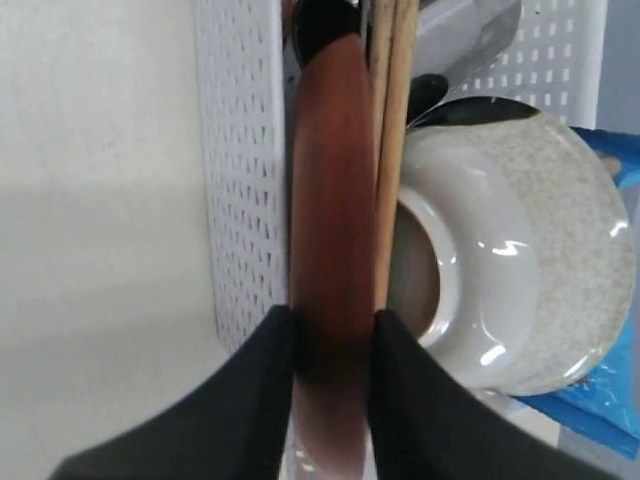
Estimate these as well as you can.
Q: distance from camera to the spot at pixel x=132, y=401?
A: about 22.4 cm
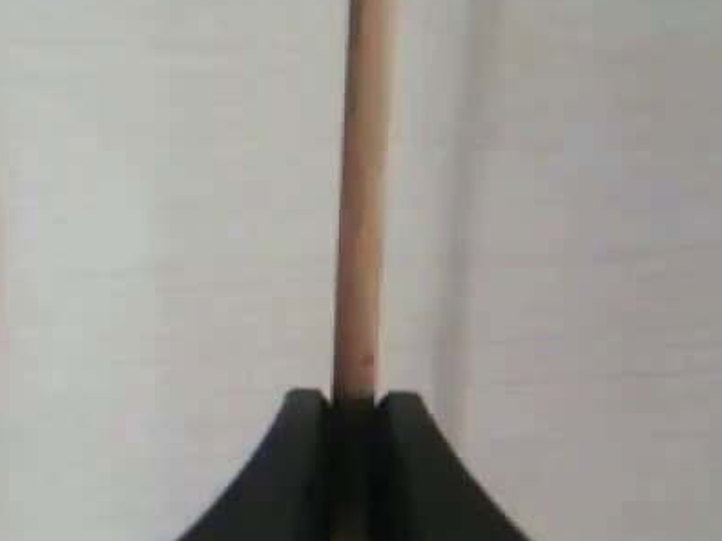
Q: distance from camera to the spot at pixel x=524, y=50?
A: about 18.4 cm
